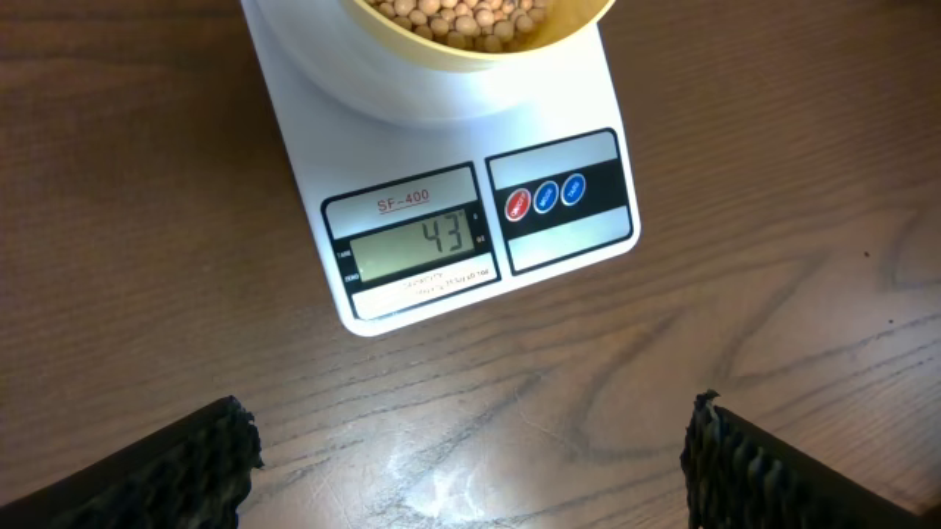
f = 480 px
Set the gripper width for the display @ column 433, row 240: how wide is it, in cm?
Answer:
Best guess: 1.8cm.
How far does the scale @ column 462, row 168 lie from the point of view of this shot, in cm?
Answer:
20.9cm or so.
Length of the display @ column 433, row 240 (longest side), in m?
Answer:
Probably 0.051m.
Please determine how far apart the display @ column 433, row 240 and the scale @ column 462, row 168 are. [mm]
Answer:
Just about 34mm.
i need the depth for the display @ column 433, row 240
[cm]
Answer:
Looks like 21.0cm.
